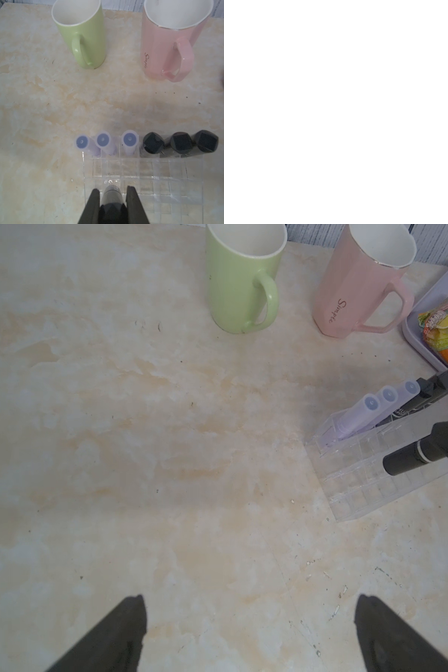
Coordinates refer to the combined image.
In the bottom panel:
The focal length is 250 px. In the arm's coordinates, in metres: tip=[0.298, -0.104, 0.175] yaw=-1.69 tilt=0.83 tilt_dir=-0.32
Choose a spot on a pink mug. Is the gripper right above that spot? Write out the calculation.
Pink mug: pixel (358, 282)
Spot straight below the gripper: (209, 573)
Gap right in the picture ≈ 0.142 m
Gap up in the picture ≈ 0.278 m
Picture right, in the arm's axes = (cos(yaw), sin(yaw)) = (cos(-1.69), sin(-1.69)) = (-0.119, -0.993)
Picture up, in the arm's axes = (-sin(yaw), cos(yaw)) = (0.993, -0.119)
Move = gap right × picture right + gap up × picture up = 0.142 × (-0.119, -0.993) + 0.278 × (0.993, -0.119) = (0.259, -0.174) m
Goal = tip + move = (0.298, -0.104) + (0.259, -0.174) = (0.557, -0.278) m
Distance to move = √(0.259² + (-0.174)²) = 0.312 m
Lined up (within 0.02 m)? 0.312 ≥ 0.02, so no
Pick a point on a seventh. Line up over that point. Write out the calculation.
Seventh: pixel (408, 458)
Spot straight below the gripper: (209, 573)
Gap right in the picture ≈ 0.153 m
Gap up in the picture ≈ 0.087 m
Picture right, in the arm's axes = (cos(yaw), sin(yaw)) = (cos(-1.69), sin(-1.69)) = (-0.119, -0.993)
Picture up, in the arm's axes = (-sin(yaw), cos(yaw)) = (0.993, -0.119)
Move = gap right × picture right + gap up × picture up = 0.153 × (-0.119, -0.993) + 0.087 × (0.993, -0.119) = (0.068, -0.162) m
Goal = tip + move = (0.298, -0.104) + (0.068, -0.162) = (0.366, -0.266) m
Distance to move = √(0.068² + (-0.162)²) = 0.176 m
Lined up before moving (within 0.02 m)? 0.176 ≥ 0.02, so no
